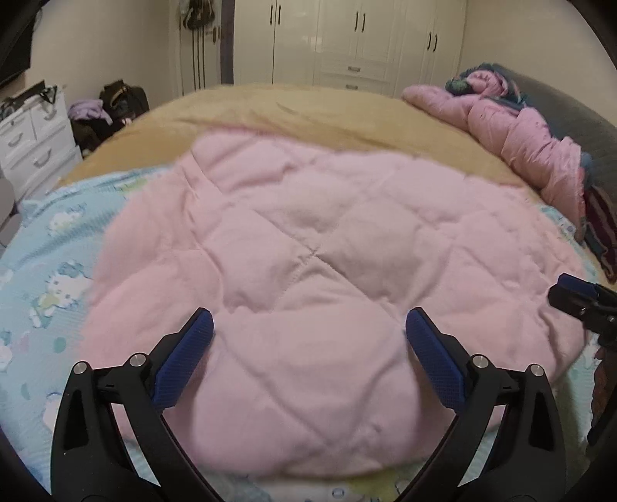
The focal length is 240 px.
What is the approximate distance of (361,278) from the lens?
12.4cm

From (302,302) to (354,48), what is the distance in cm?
255.1

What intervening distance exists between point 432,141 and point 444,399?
78.9 cm

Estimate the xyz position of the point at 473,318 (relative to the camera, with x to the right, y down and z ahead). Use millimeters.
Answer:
(92, 40, 105)

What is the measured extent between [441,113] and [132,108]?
2138 millimetres

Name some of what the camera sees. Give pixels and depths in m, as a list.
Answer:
- bed (308, 112): 0.690 m
- pink quilted garment (327, 270): 0.127 m

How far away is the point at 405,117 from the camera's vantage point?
2.841 ft

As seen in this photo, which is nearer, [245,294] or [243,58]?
[245,294]

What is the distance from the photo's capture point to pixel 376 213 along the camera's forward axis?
6.15 inches

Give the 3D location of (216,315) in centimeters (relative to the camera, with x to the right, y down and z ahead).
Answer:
(-4.6, 3.5, 10.9)

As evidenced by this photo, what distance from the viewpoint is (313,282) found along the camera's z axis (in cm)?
12.1

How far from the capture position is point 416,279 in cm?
12.5

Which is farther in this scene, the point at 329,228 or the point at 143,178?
the point at 143,178

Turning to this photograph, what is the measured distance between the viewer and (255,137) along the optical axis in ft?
0.77

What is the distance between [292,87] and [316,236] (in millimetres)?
1321

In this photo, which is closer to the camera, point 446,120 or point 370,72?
point 446,120

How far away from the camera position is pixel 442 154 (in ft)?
1.84

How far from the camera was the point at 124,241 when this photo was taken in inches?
4.76
